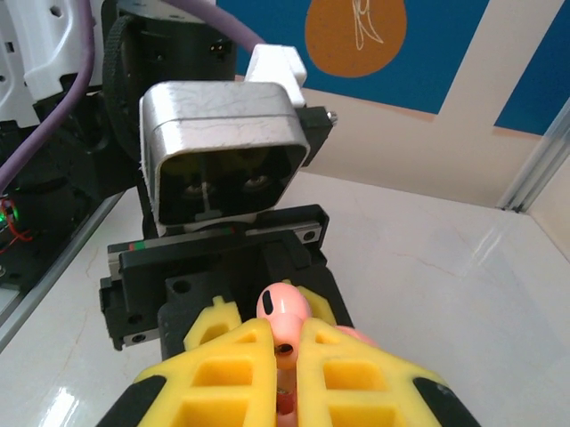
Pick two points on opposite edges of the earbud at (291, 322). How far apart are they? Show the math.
Physical size ≈ 1.1 cm
Edges: (272, 330), (311, 315)
Size in pixels = √((311 − 272)² + (330 − 315)²) = 42 px
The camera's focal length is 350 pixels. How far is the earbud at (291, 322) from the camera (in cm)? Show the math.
Depth = focal length × physical size / size in pixels = 350 × 1.1 / 42 = 9.2 cm
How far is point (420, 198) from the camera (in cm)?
63.6
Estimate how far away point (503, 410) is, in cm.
34.0
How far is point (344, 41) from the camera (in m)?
0.565
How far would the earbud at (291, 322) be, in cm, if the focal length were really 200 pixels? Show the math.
Depth = focal length × physical size / size in pixels = 200 × 1.1 / 42 = 5.2 cm
